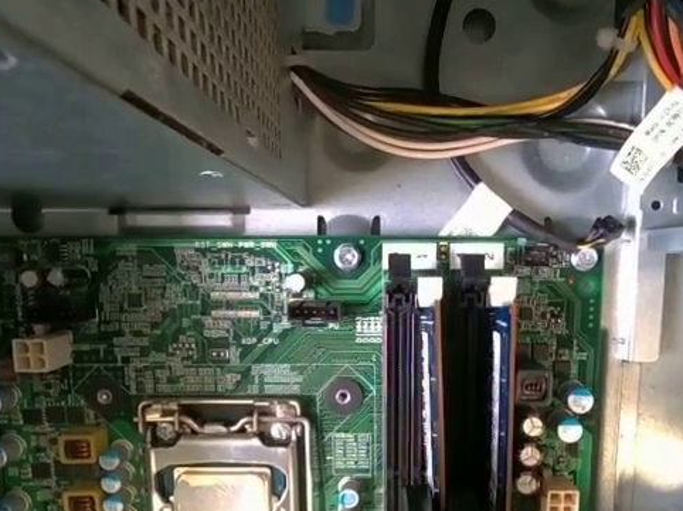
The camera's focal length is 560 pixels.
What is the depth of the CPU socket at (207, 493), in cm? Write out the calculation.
Actual size ~ 5.1 cm
Endpoints: (150, 500), (311, 482)
Apparent size = sqrt((311 - 150)**2 + (500 - 482)**2) = 162 px
Distance from the camera = focal length * actual size / apparent size = 560 * 5.1 / 162 = 17.6 cm
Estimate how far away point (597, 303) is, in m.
0.174
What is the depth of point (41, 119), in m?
0.061
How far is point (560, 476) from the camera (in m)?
0.177
